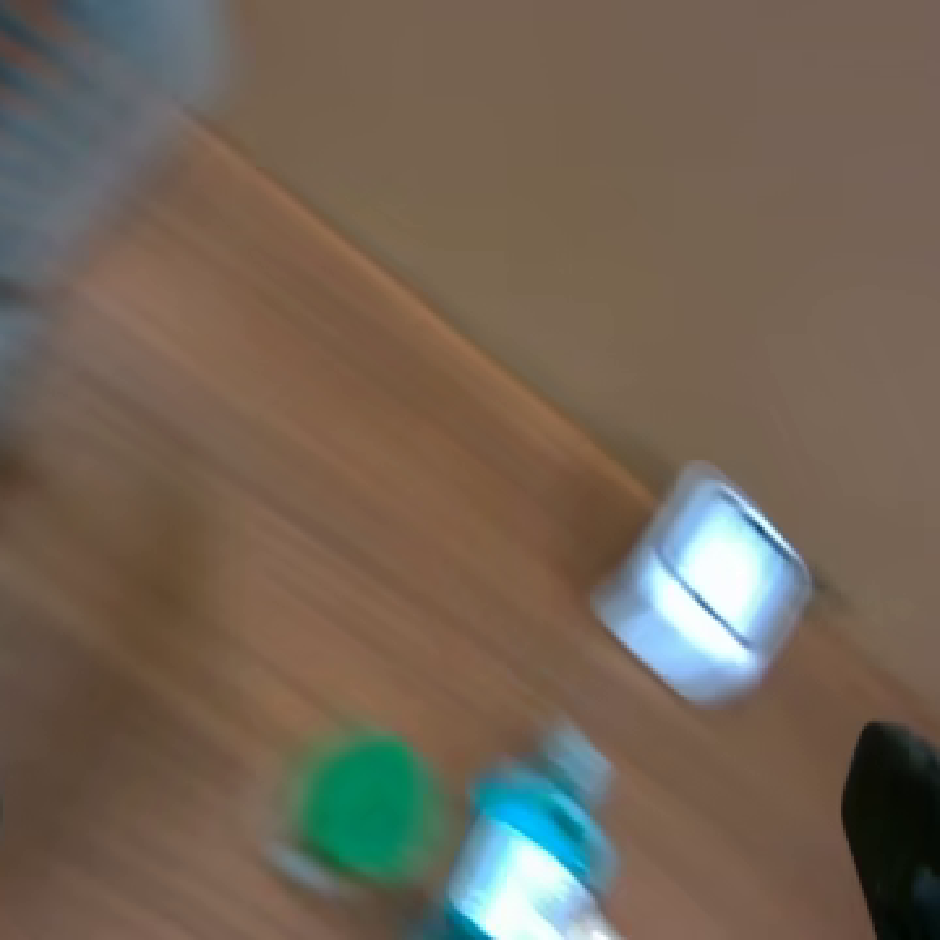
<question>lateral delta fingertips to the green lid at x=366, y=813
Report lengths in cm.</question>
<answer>I'd say 3.3 centimetres left.</answer>
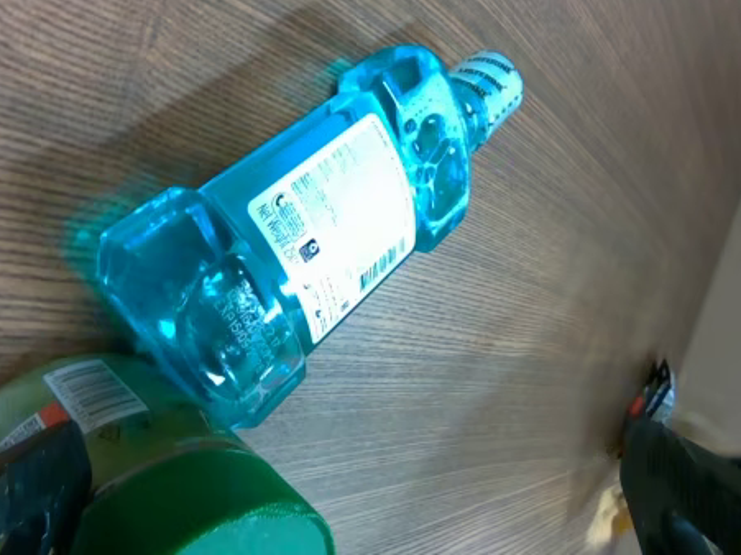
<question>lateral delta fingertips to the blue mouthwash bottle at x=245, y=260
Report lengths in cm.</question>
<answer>I'd say 3.0 centimetres left.</answer>
